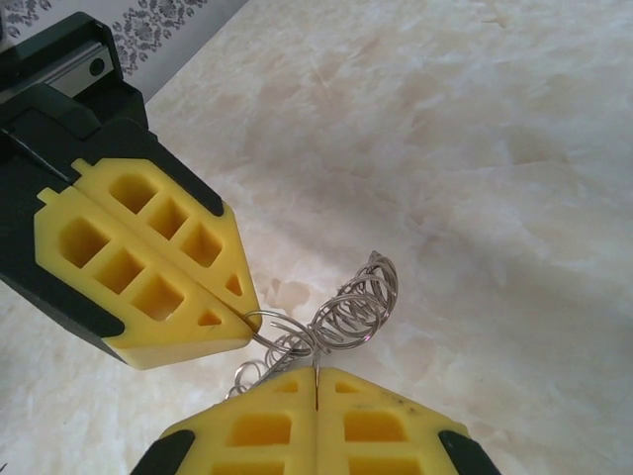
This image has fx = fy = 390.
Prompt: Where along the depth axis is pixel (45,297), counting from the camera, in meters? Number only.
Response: 0.089

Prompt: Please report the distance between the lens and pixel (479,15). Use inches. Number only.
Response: 14.5

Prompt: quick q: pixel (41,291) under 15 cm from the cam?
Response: Yes

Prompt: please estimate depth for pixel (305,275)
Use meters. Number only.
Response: 0.291

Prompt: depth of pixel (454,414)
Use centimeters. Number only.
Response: 19.7

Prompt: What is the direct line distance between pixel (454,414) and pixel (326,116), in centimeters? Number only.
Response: 29.5

